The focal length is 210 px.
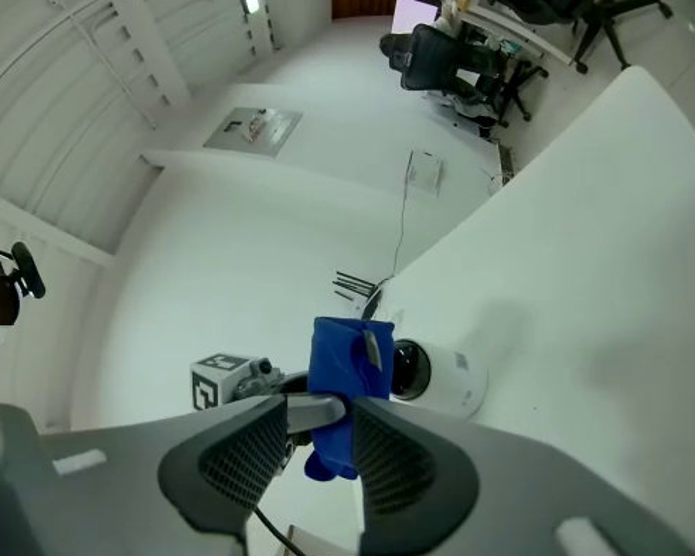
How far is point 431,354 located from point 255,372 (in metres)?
0.196

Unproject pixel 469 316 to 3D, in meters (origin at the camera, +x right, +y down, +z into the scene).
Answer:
(0.170, 0.051, 0.278)

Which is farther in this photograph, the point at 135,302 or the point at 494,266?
the point at 135,302

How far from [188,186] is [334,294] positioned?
4.545ft

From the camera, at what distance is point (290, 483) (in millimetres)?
858

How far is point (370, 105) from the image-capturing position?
4.491 ft

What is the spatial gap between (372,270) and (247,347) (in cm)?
84.0

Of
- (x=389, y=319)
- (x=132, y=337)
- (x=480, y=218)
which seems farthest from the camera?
(x=132, y=337)

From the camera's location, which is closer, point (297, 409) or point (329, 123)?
point (297, 409)

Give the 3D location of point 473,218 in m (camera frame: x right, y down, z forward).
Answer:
(0.224, -0.107, 0.354)

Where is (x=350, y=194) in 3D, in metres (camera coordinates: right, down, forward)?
(0.022, -0.495, 1.235)

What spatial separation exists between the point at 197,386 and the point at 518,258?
387 millimetres

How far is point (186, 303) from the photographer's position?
1.082 m

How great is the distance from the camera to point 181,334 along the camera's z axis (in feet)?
3.377

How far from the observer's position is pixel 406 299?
0.586 meters

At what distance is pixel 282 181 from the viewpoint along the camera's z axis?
127.9 centimetres

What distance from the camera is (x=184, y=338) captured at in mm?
1024

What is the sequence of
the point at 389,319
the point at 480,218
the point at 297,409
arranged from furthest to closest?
the point at 389,319, the point at 480,218, the point at 297,409

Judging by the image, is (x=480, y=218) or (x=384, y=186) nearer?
(x=480, y=218)

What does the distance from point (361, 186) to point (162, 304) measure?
4.671ft

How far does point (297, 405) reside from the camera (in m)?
0.153

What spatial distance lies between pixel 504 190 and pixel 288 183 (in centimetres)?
127.3

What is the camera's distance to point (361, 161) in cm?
119.1
